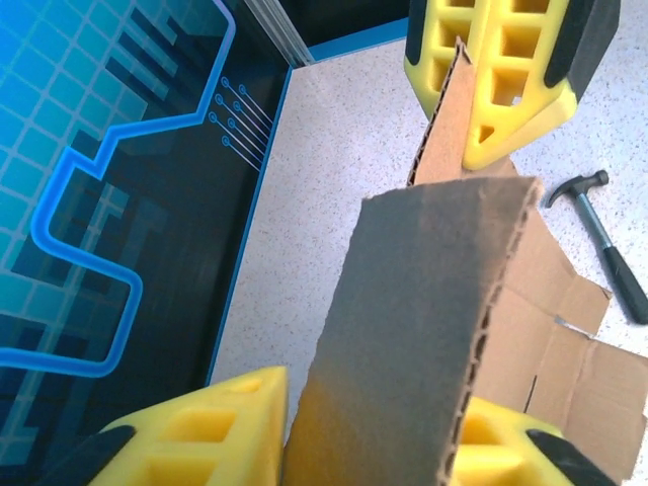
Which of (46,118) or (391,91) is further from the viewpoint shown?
(391,91)

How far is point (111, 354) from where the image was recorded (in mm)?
475

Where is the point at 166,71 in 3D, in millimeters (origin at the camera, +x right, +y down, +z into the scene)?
(-224, -244, 557)

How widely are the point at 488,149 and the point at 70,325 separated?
472mm

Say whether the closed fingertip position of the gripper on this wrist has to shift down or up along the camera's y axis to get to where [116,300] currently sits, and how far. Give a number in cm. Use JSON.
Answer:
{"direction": "down", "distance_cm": 3.7}

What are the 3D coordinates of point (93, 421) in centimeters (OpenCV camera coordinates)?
(-26.7, 20.8, 45.2)

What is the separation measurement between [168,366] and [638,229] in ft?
1.940

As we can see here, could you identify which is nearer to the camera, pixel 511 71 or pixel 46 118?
pixel 511 71

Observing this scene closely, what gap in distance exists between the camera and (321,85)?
736 millimetres

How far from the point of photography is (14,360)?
0.388 m

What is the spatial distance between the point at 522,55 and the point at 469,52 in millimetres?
18

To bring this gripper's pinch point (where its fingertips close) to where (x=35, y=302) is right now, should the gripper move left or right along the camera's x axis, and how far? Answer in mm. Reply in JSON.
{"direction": "left", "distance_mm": 301}

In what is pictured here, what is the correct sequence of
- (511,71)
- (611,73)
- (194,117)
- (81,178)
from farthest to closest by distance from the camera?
(194,117) → (611,73) → (81,178) → (511,71)

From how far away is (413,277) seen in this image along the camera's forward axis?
0.062m

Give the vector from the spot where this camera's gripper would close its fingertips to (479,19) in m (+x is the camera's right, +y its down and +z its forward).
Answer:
(0.043, -0.098, 0.018)

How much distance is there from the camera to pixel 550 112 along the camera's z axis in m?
0.115

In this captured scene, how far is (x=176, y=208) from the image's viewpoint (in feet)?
1.857

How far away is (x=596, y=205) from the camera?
0.436 meters

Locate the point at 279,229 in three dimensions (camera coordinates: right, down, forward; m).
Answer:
(-0.071, -0.021, 0.639)

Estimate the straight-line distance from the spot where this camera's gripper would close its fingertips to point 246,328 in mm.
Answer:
520

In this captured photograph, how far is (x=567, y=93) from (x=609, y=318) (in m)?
0.373

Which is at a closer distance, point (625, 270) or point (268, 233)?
point (625, 270)

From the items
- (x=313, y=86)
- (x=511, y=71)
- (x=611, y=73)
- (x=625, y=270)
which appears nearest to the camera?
(x=511, y=71)

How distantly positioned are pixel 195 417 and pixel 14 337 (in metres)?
0.433

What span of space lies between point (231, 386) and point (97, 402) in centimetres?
47.9

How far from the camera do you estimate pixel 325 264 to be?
571 mm

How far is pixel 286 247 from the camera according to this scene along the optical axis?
0.618 m
